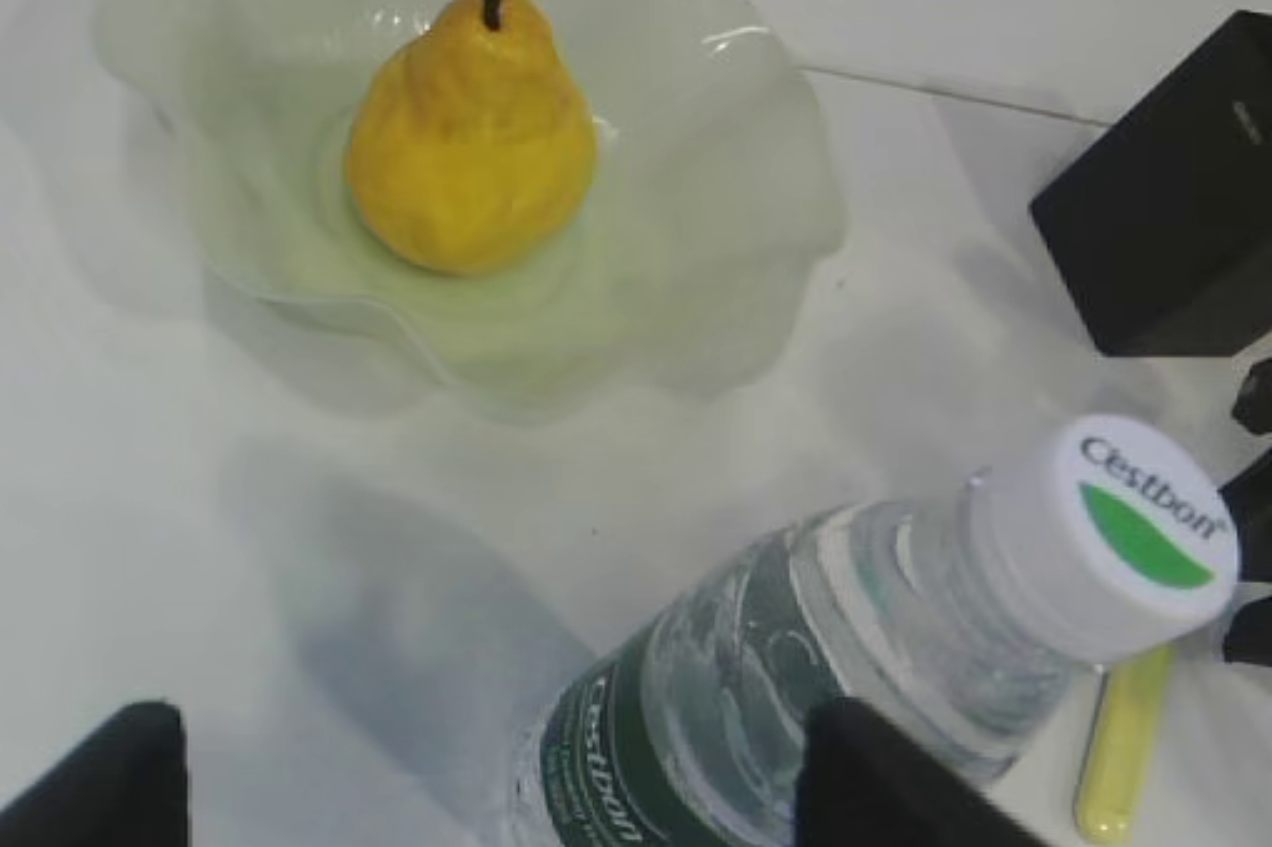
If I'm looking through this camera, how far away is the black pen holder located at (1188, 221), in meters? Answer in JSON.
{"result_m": 0.431}
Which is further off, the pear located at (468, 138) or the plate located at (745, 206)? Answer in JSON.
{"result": "plate"}
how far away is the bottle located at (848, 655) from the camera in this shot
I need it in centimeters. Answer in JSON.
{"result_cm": 19.7}
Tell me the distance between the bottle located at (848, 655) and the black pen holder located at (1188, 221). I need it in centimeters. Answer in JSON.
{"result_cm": 32.1}
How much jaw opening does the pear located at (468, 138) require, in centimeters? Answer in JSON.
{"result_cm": 7.0}
